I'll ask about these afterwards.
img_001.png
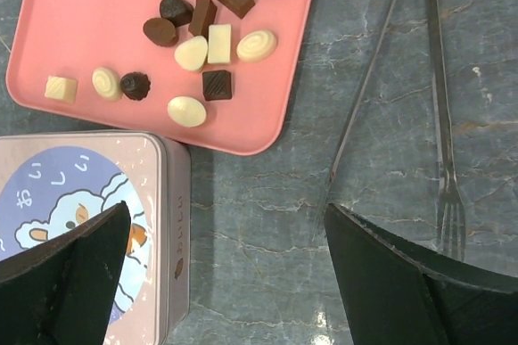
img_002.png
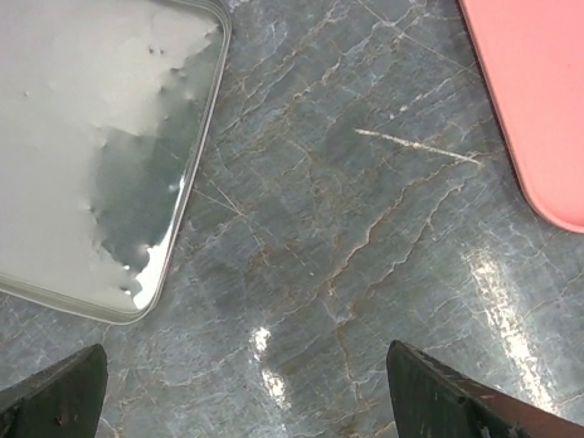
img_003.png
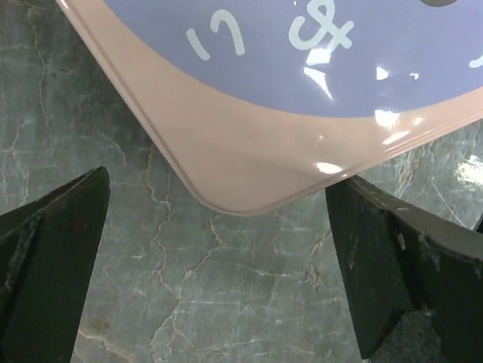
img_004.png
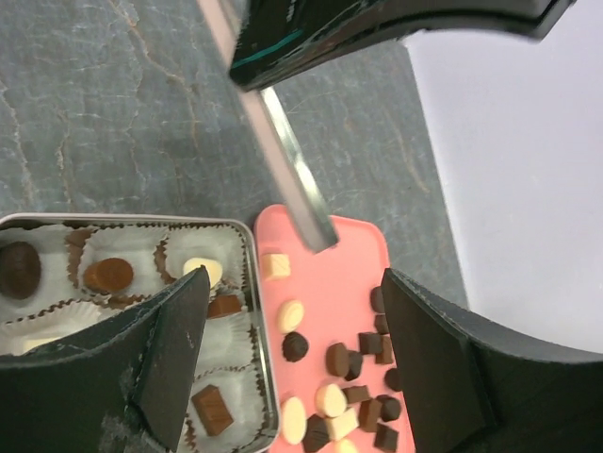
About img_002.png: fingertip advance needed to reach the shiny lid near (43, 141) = 16.7 cm
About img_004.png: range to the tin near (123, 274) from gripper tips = 17.8 cm
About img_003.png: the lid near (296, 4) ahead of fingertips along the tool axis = 0.8 cm
